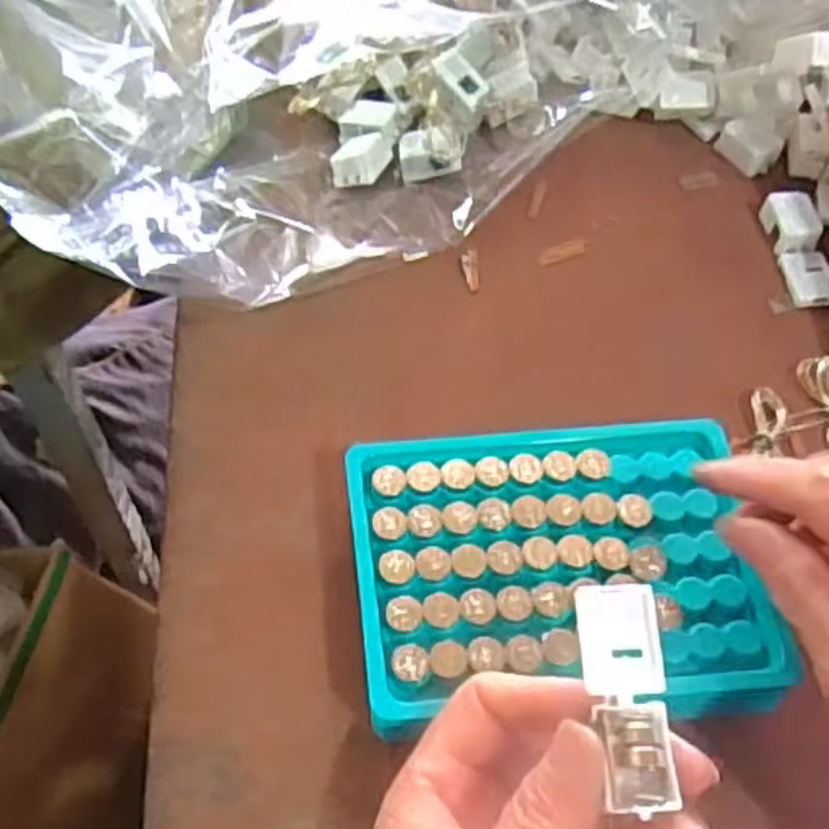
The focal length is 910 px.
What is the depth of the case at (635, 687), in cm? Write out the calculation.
Edge pixels: (613, 584), (644, 821)
Real size: about 6.0 cm
Size in pixels = sqrt((644 - 613)^2 + (821 - 584)^2) = 239 px
Distance from the camera = focal length * real size / size in pixels = 910 * 6.0 / 239 = 22.8 cm
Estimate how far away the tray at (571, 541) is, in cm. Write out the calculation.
Edge pixels: (363, 663), (791, 629)
Real size: about 14.3 cm
Size in pixels = sqrt((791 - 363)^2 + (663 - 629)^2) = 429 px
Distance from the camera = focal length * real size / size in pixels = 910 * 14.3 / 429 = 30.3 cm
